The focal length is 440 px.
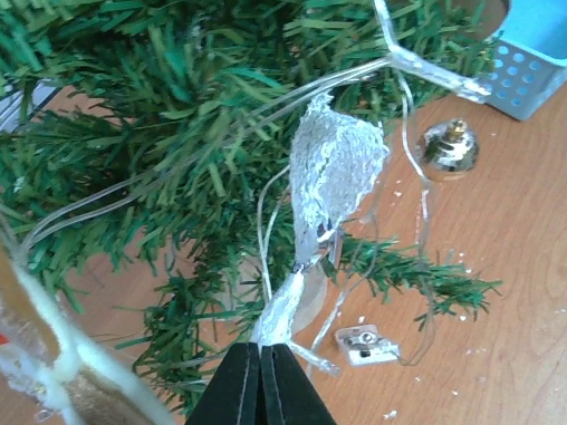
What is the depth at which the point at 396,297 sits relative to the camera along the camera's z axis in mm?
370

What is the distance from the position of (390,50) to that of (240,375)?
0.09 metres

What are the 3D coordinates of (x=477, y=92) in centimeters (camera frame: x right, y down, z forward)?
(4.9, -3.1, 11.3)

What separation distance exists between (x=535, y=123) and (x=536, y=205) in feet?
0.31

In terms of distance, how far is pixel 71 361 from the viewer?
0.367 feet

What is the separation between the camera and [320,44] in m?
0.11

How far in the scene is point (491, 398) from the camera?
1.076 feet

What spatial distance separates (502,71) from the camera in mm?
412

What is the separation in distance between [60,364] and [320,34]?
107mm

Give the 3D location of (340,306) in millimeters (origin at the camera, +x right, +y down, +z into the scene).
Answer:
(48, 79, 370)

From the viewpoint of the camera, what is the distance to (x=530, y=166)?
42.0 cm

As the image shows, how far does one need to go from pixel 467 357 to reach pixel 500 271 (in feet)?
0.26

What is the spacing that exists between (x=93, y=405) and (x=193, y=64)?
96mm

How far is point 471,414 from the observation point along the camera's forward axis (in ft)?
1.06

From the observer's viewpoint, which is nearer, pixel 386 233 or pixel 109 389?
pixel 109 389

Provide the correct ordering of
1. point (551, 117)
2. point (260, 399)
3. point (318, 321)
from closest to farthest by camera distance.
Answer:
point (260, 399) → point (318, 321) → point (551, 117)

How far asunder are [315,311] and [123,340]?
0.17m

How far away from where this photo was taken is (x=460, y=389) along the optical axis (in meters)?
0.33

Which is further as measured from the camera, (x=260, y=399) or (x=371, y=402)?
(x=371, y=402)

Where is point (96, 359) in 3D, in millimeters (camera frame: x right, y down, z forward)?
(-53, 42, 121)

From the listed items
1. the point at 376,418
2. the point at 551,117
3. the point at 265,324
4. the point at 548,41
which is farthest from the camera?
the point at 548,41

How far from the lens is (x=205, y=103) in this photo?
8.8 cm

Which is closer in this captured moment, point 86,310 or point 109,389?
point 109,389
